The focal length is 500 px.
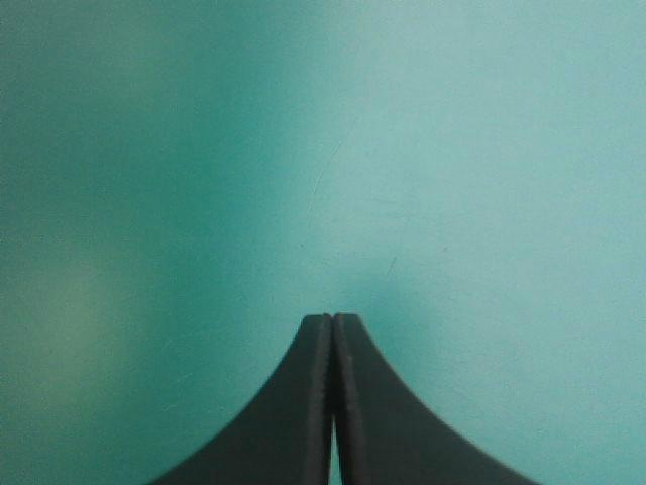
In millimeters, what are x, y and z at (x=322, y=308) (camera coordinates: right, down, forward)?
(0, 62, 347)

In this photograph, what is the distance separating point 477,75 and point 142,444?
1.144 ft

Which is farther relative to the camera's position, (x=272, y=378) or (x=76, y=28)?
(x=76, y=28)

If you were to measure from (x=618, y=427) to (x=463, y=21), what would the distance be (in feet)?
0.958

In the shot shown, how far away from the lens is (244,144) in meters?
0.369

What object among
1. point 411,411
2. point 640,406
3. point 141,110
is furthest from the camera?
point 141,110

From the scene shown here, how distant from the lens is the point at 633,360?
32.3 cm

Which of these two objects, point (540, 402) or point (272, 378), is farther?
point (540, 402)

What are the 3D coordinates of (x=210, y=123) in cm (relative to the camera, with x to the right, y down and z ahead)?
(-8.3, -7.1, 37.4)

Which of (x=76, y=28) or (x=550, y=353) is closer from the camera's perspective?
(x=550, y=353)

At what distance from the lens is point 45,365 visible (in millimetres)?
360

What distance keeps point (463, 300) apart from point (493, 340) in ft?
0.103

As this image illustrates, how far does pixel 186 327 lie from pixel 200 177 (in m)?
0.109

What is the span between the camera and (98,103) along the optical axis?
0.384 meters

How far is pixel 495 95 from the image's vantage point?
0.355 m

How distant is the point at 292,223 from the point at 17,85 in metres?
0.244

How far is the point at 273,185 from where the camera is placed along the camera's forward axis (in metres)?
0.362

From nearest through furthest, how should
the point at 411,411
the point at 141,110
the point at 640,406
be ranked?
1. the point at 411,411
2. the point at 640,406
3. the point at 141,110

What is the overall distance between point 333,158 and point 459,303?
134 mm

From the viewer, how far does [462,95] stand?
358 mm

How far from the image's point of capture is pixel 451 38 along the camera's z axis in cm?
36.3

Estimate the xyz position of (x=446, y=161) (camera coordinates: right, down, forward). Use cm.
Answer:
(8.8, -4.1, 35.3)

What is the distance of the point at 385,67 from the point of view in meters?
0.366
